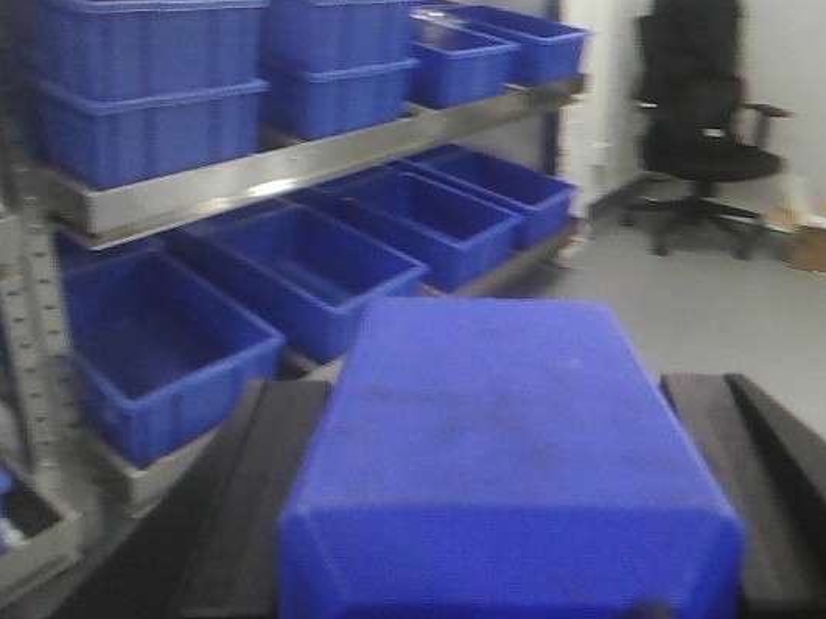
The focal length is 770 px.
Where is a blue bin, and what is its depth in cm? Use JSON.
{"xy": [170, 353], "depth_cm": 172.4}
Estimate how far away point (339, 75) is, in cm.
156.6
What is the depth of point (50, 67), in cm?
120.9
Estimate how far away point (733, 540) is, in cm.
7.3
